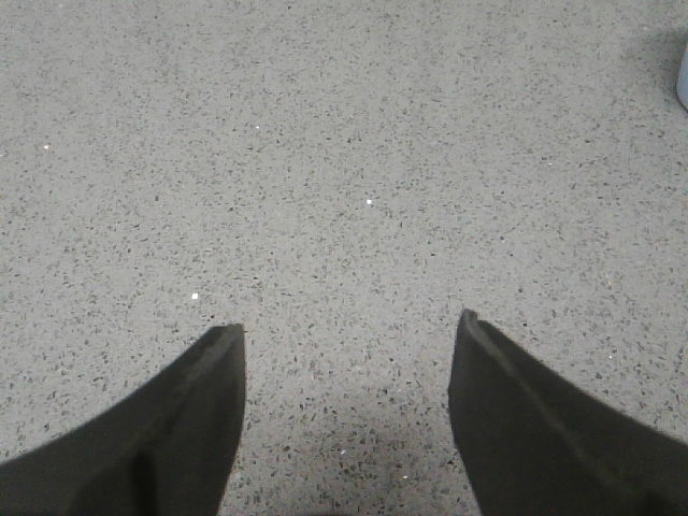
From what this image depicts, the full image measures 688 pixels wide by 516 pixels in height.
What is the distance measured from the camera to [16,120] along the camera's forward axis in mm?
372

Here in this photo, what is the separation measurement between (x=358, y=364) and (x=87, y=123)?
25.4cm

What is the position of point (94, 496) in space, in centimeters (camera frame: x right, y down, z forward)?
(-2.9, 3.1, 6.2)

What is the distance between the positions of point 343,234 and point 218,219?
3.01 inches

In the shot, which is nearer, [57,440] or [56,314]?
[57,440]

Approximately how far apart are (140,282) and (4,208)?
112 millimetres

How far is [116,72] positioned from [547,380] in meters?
0.393

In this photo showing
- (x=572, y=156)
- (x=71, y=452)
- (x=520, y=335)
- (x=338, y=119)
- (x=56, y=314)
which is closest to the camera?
(x=71, y=452)

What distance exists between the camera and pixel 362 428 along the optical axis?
251mm

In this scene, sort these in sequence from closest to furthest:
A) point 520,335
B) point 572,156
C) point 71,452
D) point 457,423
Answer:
point 71,452
point 457,423
point 520,335
point 572,156

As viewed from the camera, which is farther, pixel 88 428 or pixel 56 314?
pixel 56 314

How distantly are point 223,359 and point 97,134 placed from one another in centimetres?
31.1

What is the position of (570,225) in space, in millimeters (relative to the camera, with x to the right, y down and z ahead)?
(129, -5, 303)

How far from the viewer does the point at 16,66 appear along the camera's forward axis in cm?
40.4

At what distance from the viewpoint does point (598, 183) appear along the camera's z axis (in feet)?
1.039

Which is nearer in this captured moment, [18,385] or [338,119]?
[18,385]

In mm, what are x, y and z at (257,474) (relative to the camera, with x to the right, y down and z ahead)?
(-40, 110, 243)

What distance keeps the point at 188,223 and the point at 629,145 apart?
275 mm

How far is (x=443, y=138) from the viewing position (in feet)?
1.123

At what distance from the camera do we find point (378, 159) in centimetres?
33.6

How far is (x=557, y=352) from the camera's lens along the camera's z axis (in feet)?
0.869

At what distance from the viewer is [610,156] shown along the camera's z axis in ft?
1.073

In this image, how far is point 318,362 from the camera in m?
0.269
